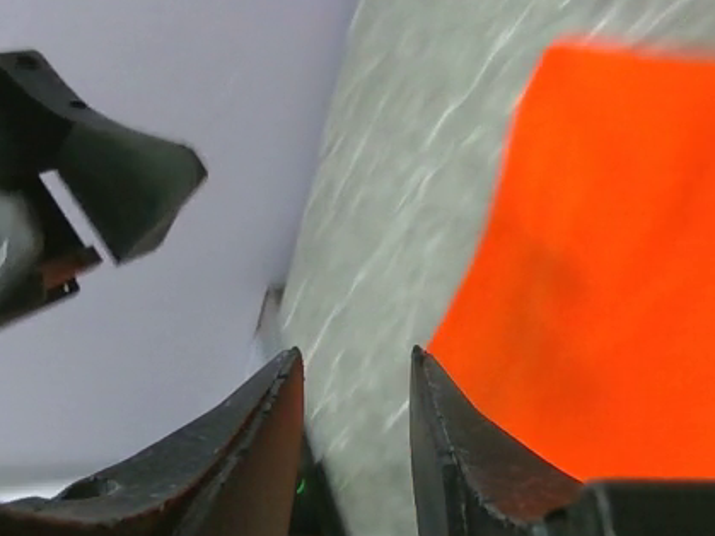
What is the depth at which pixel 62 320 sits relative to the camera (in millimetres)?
782

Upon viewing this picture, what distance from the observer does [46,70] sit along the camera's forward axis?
289 mm

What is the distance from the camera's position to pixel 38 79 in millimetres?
283

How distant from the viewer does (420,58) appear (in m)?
0.49

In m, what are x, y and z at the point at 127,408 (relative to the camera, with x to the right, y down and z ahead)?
(-0.302, 0.185, 0.882)

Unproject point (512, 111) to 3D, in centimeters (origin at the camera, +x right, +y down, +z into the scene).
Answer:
(8.7, -8.7, 37.4)

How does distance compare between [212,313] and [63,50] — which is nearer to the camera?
[63,50]

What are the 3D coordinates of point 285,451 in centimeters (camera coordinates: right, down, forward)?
(-1.2, 3.1, 11.4)

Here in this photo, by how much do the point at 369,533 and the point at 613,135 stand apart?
355 millimetres

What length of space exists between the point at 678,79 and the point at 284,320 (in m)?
0.57

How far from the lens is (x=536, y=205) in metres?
0.33

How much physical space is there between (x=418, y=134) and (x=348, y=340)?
0.627ft

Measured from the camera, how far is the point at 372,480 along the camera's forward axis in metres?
0.51

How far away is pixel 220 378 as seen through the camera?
0.90m

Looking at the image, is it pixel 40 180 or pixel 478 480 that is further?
pixel 40 180

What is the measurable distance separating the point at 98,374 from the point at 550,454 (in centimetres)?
67.5

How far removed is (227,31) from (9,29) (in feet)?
0.63

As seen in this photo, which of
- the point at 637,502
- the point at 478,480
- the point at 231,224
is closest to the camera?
the point at 637,502

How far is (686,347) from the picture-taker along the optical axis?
242 mm

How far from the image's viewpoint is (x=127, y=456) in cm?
93.1

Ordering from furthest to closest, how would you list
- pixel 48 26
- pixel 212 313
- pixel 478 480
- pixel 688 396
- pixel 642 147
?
pixel 212 313
pixel 48 26
pixel 642 147
pixel 688 396
pixel 478 480

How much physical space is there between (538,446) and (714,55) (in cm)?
18.5

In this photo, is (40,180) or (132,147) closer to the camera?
(132,147)
